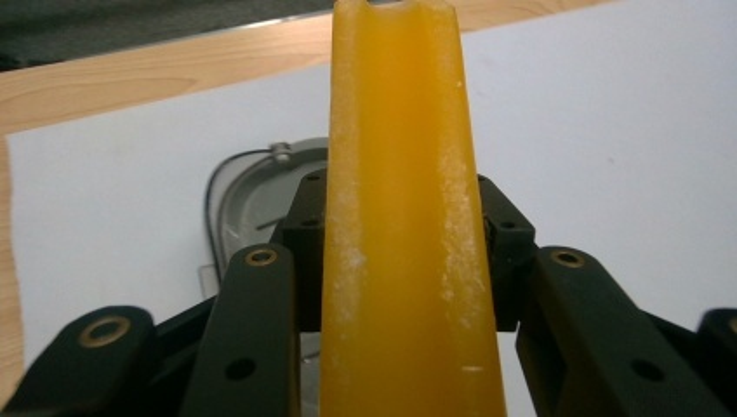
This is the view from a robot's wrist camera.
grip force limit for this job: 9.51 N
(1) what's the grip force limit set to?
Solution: the grip force limit is 9.51 N.
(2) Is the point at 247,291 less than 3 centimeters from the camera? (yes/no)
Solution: No.
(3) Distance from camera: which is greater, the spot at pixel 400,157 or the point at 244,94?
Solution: point at 244,94
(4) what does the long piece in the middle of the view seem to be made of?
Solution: it looks like yellow-orange plastic or resin with some whitish scuffs on it.
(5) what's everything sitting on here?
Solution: a white sheet on a wooden table
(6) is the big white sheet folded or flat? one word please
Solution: flat
